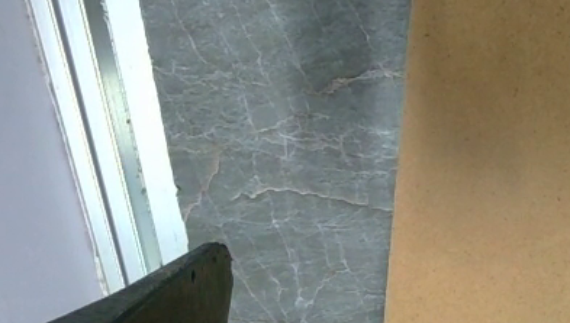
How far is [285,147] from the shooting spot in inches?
7.75

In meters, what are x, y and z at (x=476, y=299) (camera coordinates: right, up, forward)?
(0.061, -0.044, 0.192)

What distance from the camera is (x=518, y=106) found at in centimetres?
16.1

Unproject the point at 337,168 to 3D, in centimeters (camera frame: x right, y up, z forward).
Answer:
(1.6, -0.2, 19.2)

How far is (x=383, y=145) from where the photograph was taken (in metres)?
0.18

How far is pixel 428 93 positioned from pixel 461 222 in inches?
1.63

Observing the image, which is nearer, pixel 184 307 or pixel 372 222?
pixel 184 307

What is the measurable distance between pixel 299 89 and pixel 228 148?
34 mm

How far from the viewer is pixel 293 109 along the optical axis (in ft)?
0.62

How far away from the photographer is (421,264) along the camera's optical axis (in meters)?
0.19

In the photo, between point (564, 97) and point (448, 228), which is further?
point (448, 228)

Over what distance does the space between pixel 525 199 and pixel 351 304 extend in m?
0.07

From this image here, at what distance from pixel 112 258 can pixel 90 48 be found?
0.382ft

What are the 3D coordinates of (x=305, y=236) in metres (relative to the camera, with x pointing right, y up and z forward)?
(0.007, -0.025, 0.209)

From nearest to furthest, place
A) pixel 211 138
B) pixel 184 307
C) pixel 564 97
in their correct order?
pixel 184 307
pixel 564 97
pixel 211 138

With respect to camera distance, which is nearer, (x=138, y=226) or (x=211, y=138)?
(x=211, y=138)

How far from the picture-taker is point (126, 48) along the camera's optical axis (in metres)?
0.21

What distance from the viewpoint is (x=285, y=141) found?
0.642 ft

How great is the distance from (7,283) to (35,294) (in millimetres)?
18

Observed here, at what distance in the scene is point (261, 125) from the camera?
0.646 feet

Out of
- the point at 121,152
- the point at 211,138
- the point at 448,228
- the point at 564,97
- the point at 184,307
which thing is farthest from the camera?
the point at 121,152

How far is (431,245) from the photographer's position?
19.0 centimetres

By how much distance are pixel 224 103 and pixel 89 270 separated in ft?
0.53
